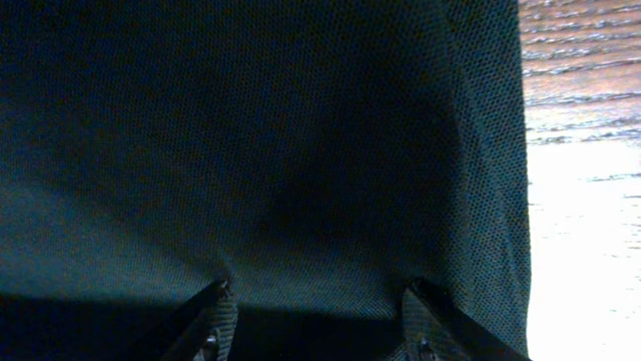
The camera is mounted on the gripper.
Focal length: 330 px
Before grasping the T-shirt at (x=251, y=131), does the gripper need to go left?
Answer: yes
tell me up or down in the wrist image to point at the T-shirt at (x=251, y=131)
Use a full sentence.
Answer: Going by the hand-eye camera, the hand must shift toward the T-shirt at (x=251, y=131) up.
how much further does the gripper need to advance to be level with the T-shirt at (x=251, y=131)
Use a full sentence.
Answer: Moving straight along its axis, the tool tip reaches the level of the T-shirt at (x=251, y=131) after 10 mm.
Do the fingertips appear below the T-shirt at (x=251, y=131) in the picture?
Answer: Yes.
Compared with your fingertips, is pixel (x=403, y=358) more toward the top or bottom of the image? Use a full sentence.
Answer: Pixel (x=403, y=358) is nearer the bottom of the image than the fingertips.
